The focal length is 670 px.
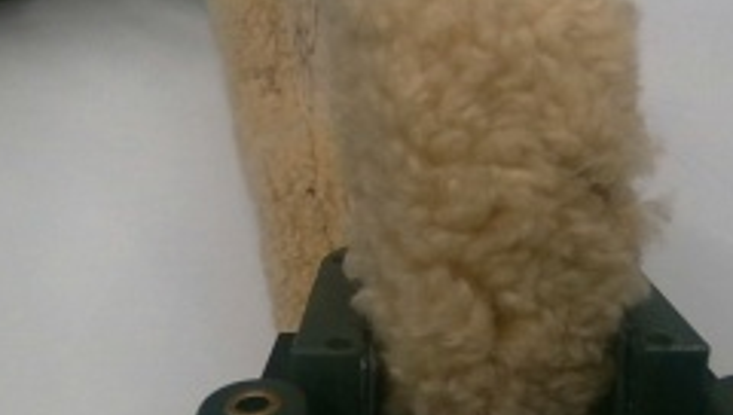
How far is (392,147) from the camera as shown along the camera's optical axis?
2.90 inches

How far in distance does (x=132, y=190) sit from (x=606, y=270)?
0.625 ft

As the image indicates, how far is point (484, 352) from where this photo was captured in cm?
7.5

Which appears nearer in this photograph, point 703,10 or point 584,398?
point 584,398

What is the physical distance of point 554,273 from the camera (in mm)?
76

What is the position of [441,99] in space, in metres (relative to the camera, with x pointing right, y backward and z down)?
(0.008, -0.072, -0.012)

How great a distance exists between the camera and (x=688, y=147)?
0.20 metres

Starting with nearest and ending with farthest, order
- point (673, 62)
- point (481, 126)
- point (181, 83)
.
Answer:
1. point (481, 126)
2. point (673, 62)
3. point (181, 83)

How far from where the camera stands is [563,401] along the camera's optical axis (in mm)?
78

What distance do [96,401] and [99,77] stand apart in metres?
0.15

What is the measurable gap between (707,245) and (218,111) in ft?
0.57

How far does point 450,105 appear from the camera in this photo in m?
0.07

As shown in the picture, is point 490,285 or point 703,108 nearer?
point 490,285

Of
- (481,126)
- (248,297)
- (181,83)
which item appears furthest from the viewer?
(181,83)

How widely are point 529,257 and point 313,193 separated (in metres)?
0.11

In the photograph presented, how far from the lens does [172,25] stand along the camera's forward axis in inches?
11.75

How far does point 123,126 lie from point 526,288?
0.22 metres

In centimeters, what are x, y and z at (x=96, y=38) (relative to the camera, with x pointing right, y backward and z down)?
(-11.7, -30.3, -7.3)

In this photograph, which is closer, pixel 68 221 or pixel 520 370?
pixel 520 370

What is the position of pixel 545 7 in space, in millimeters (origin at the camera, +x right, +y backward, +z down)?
(20, -73, -22)

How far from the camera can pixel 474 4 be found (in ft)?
0.24

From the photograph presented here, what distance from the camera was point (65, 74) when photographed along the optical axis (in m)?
0.29

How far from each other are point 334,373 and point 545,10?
47mm
